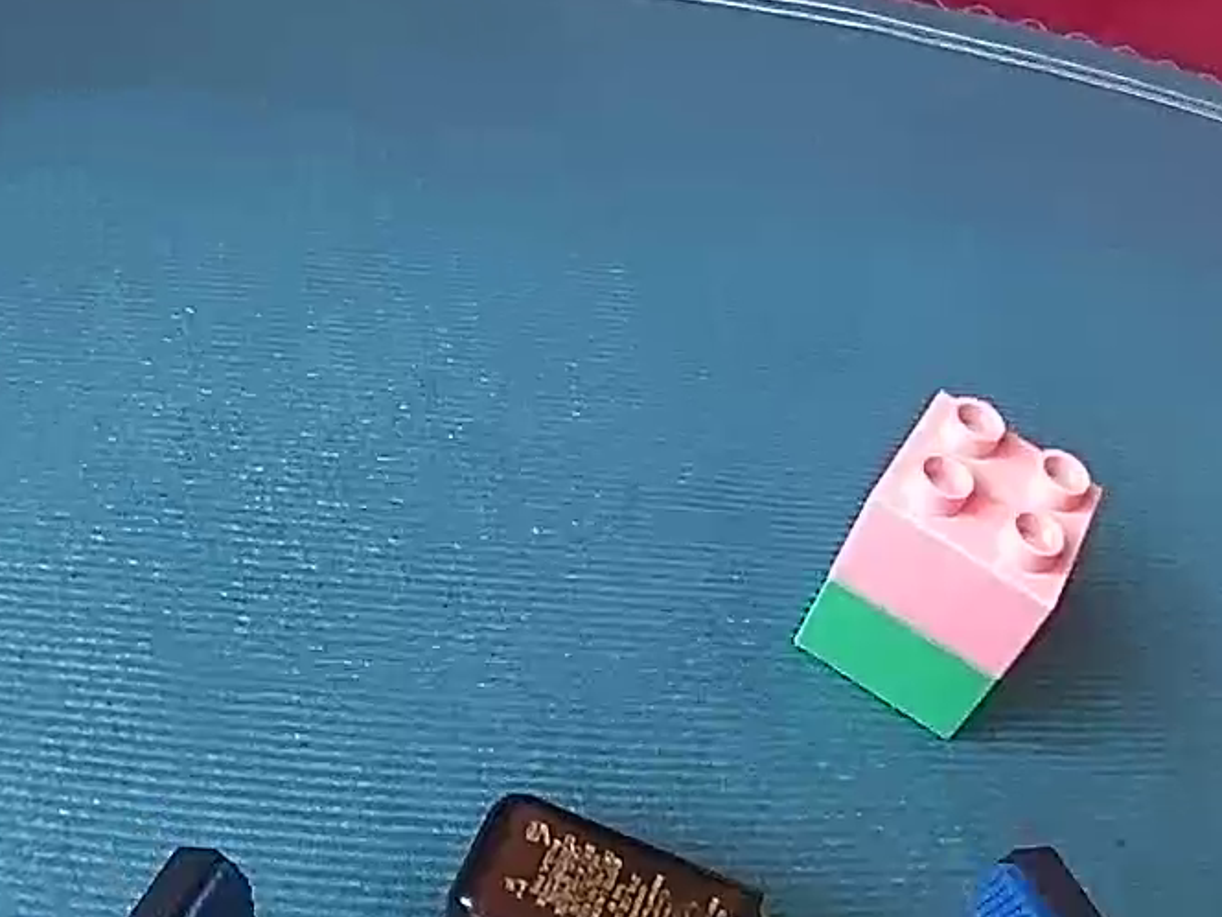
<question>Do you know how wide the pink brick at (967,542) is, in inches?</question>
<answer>I'd say 1.2in.</answer>
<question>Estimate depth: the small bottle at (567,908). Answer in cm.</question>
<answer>Roughly 13.1cm.</answer>
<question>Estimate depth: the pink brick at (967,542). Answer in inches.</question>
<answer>Roughly 6.2in from the viewpoint.</answer>
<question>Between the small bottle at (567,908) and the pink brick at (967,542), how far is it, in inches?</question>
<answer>Estimated: 3.0in.</answer>
